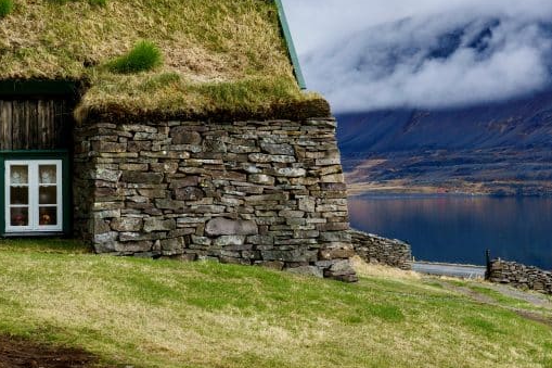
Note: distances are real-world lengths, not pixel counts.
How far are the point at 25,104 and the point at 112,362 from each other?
511 inches

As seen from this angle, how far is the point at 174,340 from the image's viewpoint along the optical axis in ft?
53.4

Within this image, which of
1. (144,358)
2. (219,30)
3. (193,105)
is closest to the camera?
(144,358)

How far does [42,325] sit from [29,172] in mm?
10142

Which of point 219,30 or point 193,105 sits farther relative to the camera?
point 219,30

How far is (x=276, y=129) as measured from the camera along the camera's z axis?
79.6 ft

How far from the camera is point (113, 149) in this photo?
2298 cm

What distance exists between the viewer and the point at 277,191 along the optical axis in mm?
24088

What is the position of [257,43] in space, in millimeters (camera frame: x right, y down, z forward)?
(-589, -4469, 27977)

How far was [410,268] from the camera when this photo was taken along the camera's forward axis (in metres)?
55.2

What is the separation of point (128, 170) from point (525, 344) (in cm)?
1053

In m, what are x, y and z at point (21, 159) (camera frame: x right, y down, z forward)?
(-7.44, -0.72, 25.12)

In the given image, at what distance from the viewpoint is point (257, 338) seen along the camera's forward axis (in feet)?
57.1

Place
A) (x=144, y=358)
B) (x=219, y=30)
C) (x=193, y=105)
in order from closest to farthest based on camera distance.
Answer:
(x=144, y=358) < (x=193, y=105) < (x=219, y=30)

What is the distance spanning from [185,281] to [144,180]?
13.6ft

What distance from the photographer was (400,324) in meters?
20.0

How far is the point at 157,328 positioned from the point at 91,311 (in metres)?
1.36

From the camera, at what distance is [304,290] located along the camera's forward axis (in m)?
21.2

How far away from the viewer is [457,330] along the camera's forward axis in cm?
2032

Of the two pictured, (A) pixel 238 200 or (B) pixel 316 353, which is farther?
(A) pixel 238 200

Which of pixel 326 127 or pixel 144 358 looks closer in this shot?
pixel 144 358

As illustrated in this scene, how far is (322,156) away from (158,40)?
6780 millimetres

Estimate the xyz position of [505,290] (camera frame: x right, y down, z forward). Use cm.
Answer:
(1186, 548, 4750)
